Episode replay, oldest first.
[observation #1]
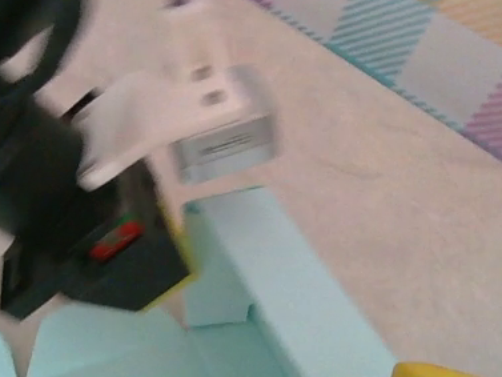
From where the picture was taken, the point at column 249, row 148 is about 20.4 centimeters away.
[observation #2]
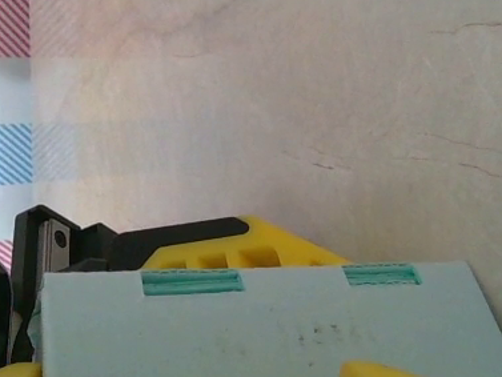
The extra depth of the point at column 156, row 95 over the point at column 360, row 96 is 12.4 centimeters.
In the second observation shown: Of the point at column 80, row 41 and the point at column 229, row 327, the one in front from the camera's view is the point at column 229, row 327.
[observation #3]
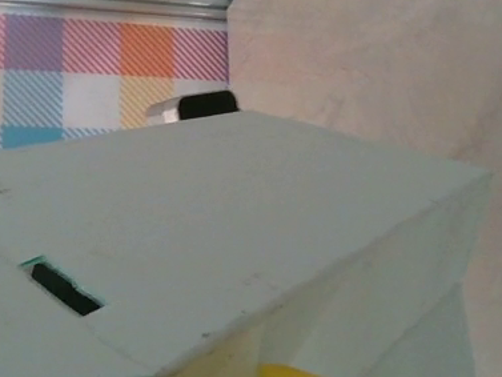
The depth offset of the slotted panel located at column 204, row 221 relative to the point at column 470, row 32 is -22.9 centimeters.
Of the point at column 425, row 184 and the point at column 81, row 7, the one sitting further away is the point at column 81, row 7.
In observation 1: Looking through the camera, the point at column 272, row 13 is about 64.6 centimeters away.
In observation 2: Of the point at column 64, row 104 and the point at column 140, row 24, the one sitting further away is the point at column 64, row 104.
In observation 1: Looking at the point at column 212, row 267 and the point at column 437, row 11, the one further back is the point at column 437, row 11.
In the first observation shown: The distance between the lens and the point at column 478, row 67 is 53.4 centimeters.
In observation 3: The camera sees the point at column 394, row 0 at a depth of 41.8 centimeters.
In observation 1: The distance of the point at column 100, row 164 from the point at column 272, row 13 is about 49.8 centimeters.
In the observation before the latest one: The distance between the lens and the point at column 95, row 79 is 37.7 centimeters.
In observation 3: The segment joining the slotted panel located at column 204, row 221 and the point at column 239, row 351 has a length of 3.8 centimeters.
